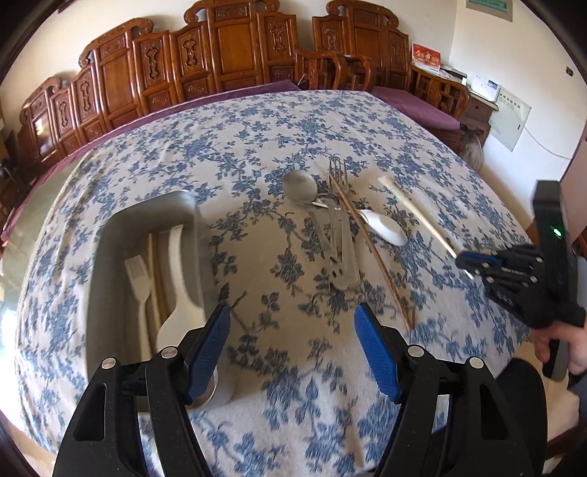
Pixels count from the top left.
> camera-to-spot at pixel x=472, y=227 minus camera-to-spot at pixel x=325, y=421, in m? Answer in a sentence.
The extra depth of the spot at pixel x=472, y=227 over the spot at pixel x=325, y=421 is 0.121 metres.
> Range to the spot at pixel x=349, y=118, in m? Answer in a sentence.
The distance between the lens and the spot at pixel x=349, y=118 is 0.451 metres.
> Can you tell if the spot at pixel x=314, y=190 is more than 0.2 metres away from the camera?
yes
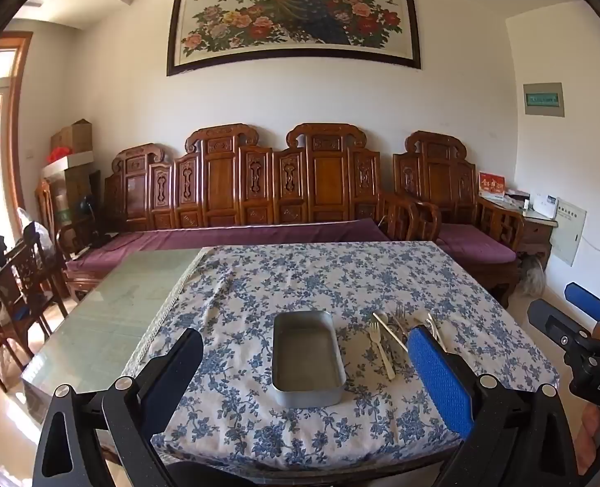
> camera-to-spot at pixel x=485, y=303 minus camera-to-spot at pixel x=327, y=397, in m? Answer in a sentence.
The extra depth of the spot at pixel x=485, y=303 over the spot at pixel x=327, y=397 is 0.240 metres.
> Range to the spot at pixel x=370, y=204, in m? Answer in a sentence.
The distance between the lens and the spot at pixel x=370, y=204 is 1.629 metres.
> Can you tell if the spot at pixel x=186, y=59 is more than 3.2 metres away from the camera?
no
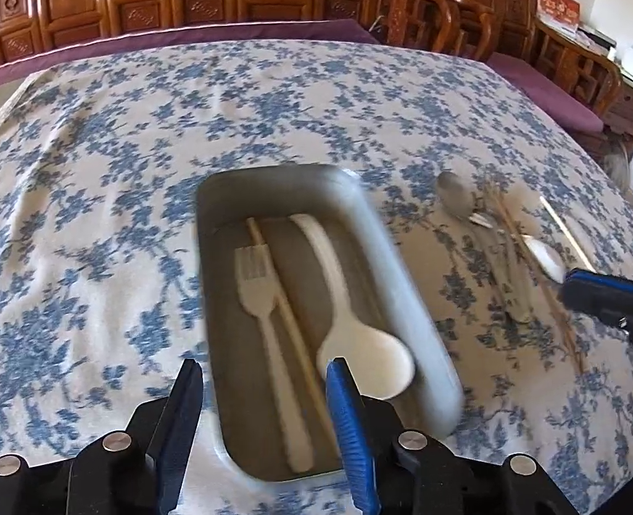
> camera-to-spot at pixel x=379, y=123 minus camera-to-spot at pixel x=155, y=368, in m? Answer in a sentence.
The extra depth of the spot at pixel x=379, y=123 over the spot at pixel x=155, y=368 is 0.239 metres.
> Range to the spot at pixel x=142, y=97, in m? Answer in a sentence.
The distance between the lens and the spot at pixel x=142, y=97 is 0.448 metres.
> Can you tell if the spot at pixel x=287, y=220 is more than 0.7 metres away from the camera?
no
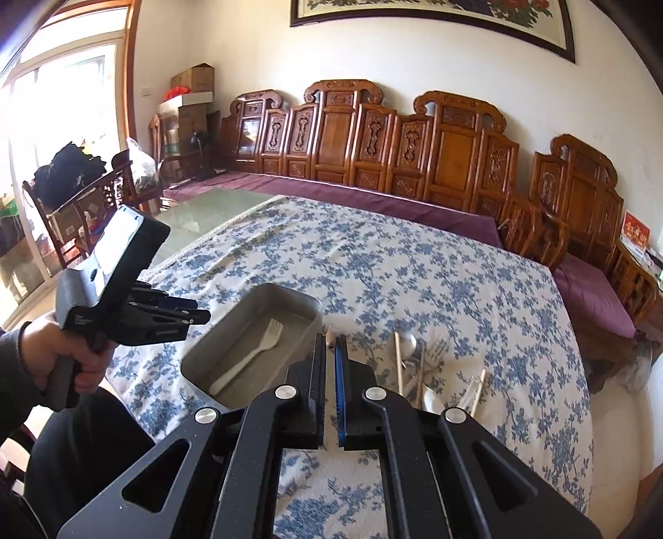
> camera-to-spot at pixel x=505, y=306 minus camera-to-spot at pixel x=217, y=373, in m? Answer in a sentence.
The extra depth of the spot at pixel x=505, y=306 over the spot at pixel x=217, y=373 is 0.130 metres.
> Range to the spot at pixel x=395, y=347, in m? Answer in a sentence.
The distance between the lens and the spot at pixel x=395, y=347 is 0.357 metres.
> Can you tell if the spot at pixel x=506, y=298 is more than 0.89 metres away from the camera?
no
